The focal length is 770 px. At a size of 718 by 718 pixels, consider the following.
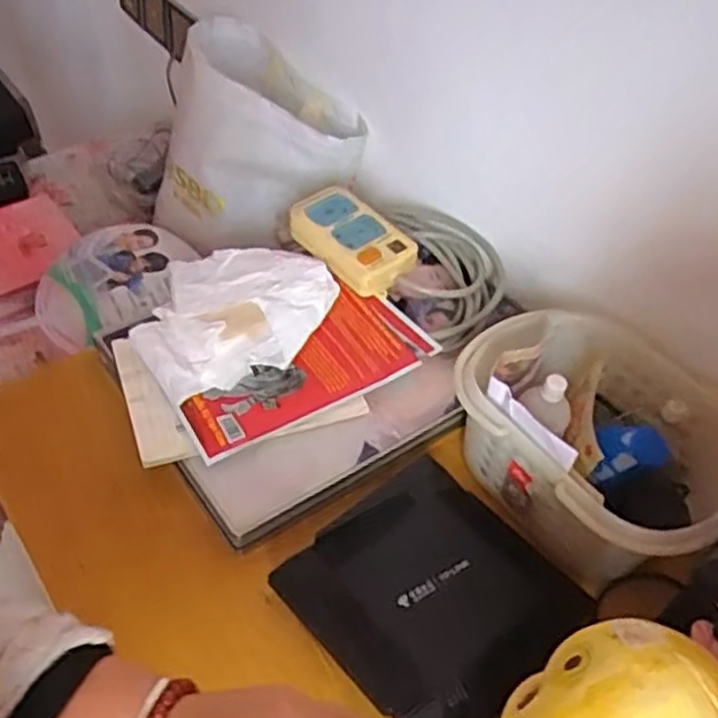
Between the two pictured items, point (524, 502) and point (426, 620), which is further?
point (524, 502)

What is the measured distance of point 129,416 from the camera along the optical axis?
25.46 inches

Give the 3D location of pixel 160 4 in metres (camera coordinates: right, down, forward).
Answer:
(-0.306, -0.546, 1.170)

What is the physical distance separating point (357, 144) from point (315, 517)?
1.464ft

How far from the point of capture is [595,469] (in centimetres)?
60.9

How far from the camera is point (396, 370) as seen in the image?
2.258ft

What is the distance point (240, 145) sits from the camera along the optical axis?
0.874m

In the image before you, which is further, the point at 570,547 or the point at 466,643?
the point at 570,547

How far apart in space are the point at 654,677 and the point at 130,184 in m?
0.957

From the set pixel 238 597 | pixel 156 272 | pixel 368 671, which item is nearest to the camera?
pixel 368 671

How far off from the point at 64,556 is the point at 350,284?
36.2 centimetres

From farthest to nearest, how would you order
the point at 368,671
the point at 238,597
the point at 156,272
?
the point at 156,272 → the point at 238,597 → the point at 368,671

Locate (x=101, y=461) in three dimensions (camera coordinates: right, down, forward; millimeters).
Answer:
(-216, 86, 634)

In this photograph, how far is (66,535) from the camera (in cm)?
61.5

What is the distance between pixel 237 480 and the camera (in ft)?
2.006

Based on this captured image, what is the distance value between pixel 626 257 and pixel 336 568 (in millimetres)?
771

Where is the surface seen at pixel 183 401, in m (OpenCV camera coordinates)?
(-0.150, 0.036, 0.648)

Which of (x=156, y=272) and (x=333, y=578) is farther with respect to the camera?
(x=156, y=272)

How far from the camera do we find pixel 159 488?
24.39 inches

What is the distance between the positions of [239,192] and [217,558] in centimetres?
47.8

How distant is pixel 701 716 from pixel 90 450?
484 millimetres

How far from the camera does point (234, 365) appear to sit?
0.670 m

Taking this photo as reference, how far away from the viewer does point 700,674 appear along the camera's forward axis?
367 mm
